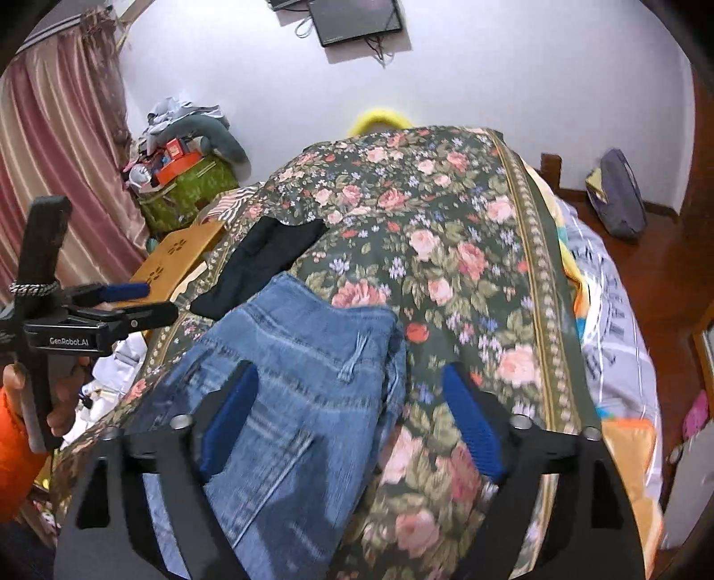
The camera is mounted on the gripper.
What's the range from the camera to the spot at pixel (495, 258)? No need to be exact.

approximately 14 inches

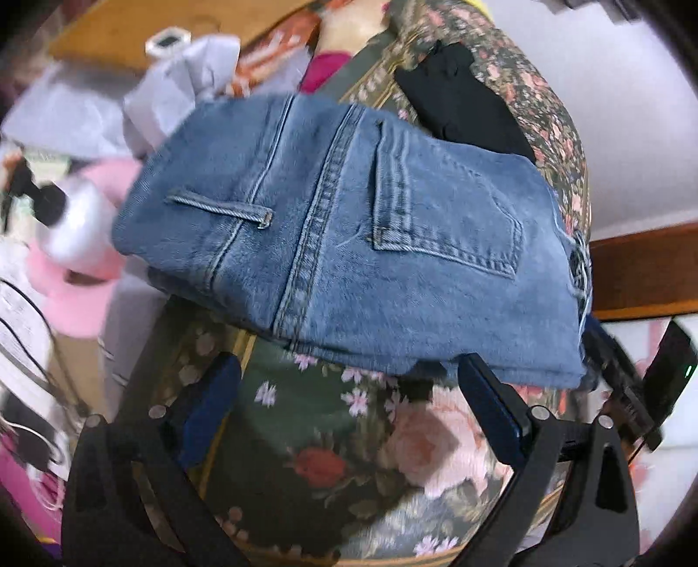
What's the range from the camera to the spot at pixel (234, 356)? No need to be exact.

approximately 4 inches

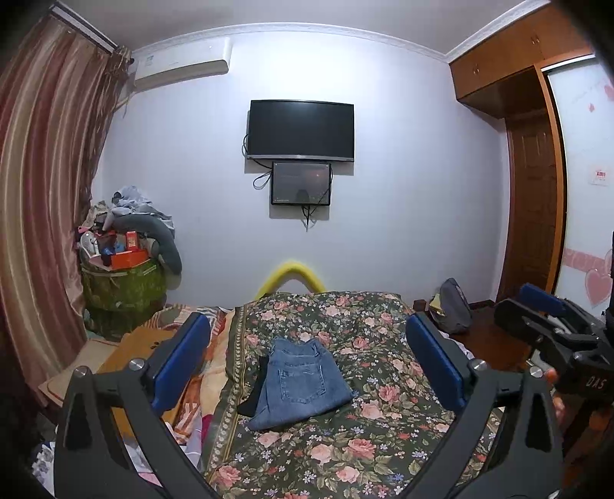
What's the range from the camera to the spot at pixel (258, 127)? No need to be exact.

approximately 56 inches

